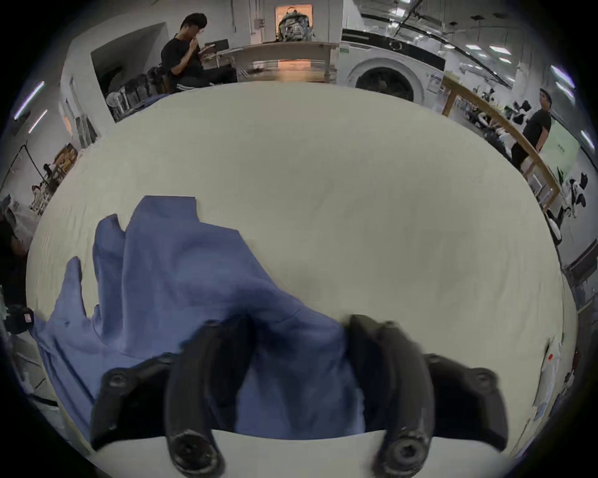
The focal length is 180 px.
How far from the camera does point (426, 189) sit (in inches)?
7.15

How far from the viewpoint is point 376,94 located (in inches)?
14.96

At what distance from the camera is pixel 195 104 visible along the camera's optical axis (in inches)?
13.82

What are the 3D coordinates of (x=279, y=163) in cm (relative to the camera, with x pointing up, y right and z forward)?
(8.8, -2.3, 19.5)

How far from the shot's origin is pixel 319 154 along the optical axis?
0.658 feet

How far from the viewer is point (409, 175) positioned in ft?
0.62

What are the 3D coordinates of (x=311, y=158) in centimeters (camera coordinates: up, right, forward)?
(9.6, 1.5, 19.7)

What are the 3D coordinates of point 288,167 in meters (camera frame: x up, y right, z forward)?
(0.082, -0.012, 0.193)

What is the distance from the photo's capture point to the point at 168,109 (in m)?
0.37

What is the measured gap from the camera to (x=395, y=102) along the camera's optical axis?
350mm

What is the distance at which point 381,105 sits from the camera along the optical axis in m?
0.32

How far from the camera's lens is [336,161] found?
0.20 meters

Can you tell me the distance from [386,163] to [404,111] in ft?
0.94
